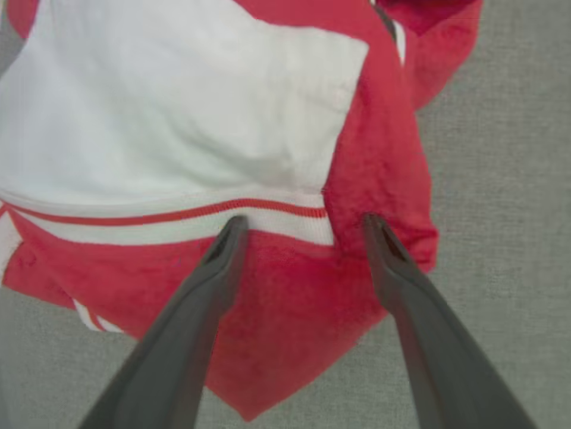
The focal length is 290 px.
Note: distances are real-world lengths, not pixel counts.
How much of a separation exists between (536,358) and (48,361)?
24.0cm

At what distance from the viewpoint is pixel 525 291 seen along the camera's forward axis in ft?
0.382

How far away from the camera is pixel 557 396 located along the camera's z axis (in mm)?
119

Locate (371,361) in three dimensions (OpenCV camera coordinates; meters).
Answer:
(0.038, 0.065, 0.128)

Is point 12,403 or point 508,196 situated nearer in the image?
point 508,196

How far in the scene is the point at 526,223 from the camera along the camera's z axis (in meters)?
0.114

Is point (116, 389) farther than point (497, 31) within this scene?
No

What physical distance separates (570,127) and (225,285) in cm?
14.7

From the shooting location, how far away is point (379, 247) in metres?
0.086

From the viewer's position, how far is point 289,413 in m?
0.135

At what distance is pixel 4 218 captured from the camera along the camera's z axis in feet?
0.398

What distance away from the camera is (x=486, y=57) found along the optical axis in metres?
0.113

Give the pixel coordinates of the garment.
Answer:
(377, 155)

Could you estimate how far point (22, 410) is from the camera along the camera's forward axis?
0.547ft

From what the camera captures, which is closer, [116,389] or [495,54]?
[116,389]

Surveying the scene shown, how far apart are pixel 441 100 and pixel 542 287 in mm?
88

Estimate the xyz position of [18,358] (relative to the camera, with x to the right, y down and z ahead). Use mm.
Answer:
(-152, 82, 164)

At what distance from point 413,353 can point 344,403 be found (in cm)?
8.6
